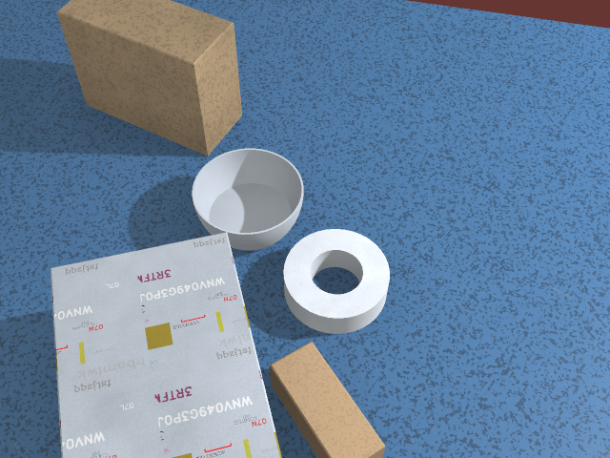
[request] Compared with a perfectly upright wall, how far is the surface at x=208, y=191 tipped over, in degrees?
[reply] 19
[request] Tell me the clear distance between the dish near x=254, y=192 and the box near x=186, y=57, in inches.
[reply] 1
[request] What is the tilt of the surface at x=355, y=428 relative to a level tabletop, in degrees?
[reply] 0
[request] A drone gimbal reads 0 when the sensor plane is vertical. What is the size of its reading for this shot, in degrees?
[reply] 54
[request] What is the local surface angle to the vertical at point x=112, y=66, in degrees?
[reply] 0
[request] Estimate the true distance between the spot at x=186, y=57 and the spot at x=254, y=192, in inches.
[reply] 4
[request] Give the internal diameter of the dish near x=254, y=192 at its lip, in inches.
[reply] 3
